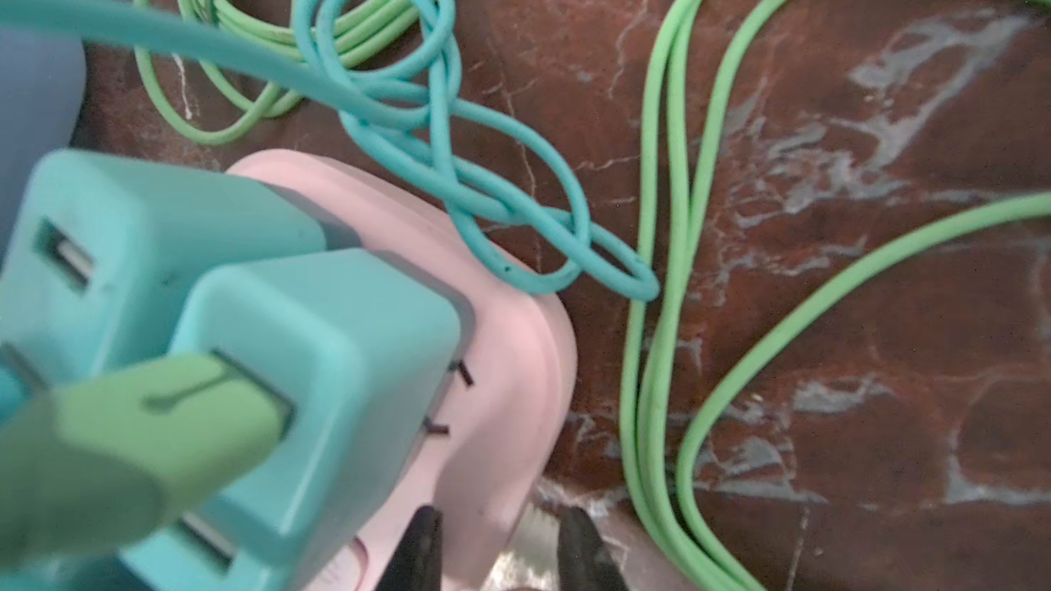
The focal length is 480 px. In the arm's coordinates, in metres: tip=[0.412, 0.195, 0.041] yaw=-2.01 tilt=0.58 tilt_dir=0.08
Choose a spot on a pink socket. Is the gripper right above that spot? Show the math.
Pink socket: at (495, 356)
Where the gripper would land: (490, 525)
Offset right in the image ≈ 0.001 m
Offset up in the image ≈ 0.031 m
Image right, in the arm's axes = (cos(yaw), sin(yaw)) = (cos(-2.01), sin(-2.01)) = (-0.425, -0.905)
Image up, in the arm's axes = (-sin(yaw), cos(yaw)) = (0.905, -0.425)
Move = offset right × image right + offset up × image up = 0.001 × (-0.425, -0.905) + 0.031 × (0.905, -0.425) = (0.028, -0.014) m
Goal = tip + move = (0.412, 0.195) + (0.028, -0.014) = (0.440, 0.181) m
Distance to move = √(0.028² + (-0.014)²) = 0.031 m
Lined up (within 0.02 m)? 0.031 ≥ 0.02, so no
